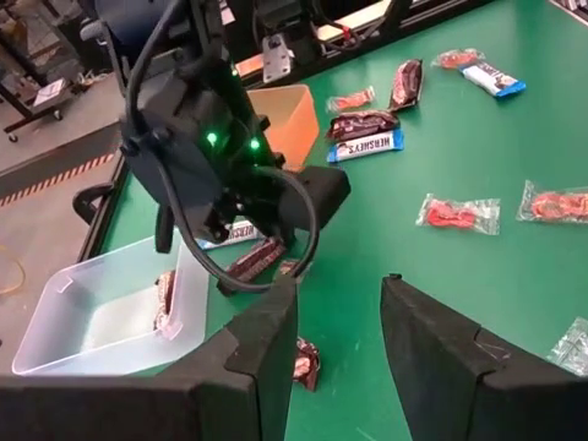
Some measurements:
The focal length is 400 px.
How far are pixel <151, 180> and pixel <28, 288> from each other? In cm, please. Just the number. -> 235.1
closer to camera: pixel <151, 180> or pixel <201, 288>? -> pixel <151, 180>
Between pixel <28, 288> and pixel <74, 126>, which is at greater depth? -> pixel <74, 126>
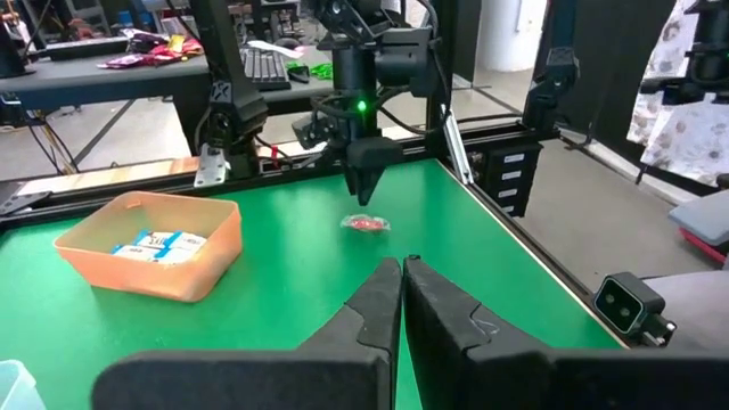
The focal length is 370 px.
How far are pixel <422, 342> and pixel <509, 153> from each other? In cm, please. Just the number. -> 72.5
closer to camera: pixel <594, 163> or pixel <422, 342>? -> pixel <422, 342>
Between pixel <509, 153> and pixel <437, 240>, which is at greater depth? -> pixel <509, 153>
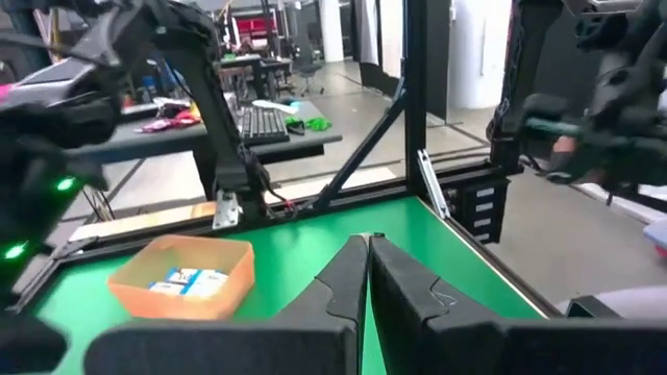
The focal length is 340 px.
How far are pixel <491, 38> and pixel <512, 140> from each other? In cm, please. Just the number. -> 341.2
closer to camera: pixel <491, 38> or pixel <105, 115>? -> pixel <105, 115>
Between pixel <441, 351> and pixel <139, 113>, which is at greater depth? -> pixel <139, 113>
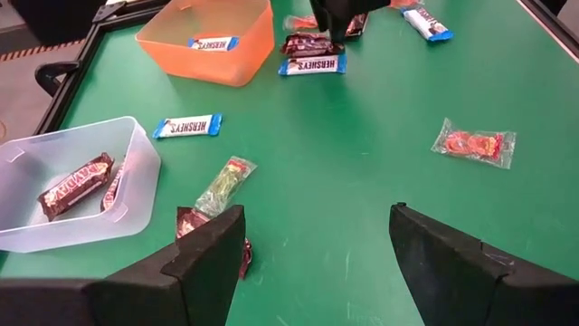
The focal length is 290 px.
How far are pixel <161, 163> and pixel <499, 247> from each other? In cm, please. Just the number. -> 37.6
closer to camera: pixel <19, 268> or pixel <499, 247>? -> pixel <499, 247>
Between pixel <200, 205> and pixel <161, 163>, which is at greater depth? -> pixel <161, 163>
